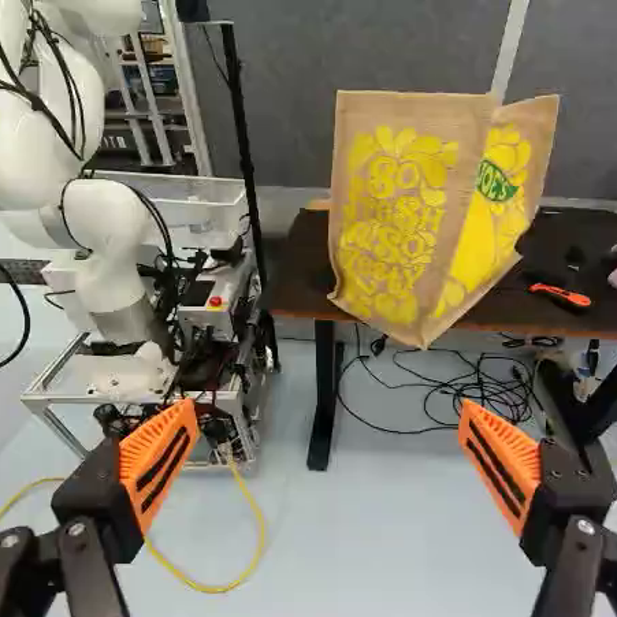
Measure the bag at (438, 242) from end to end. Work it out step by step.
Physical size ≈ 33.9 cm
Opposite edges: (433, 340), (447, 94)
Size in the image = √((447 - 433)² + (340 - 94)²) = 246 px
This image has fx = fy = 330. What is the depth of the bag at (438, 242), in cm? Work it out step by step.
Distance = focal length × physical size / size in the image = 330 × 33.9 / 246 = 45.5 cm
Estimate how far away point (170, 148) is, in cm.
267.5
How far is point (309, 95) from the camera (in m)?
0.922
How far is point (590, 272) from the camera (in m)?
0.701
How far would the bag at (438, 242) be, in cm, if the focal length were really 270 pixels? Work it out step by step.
Distance = focal length × physical size / size in the image = 270 × 33.9 / 246 = 37.2 cm
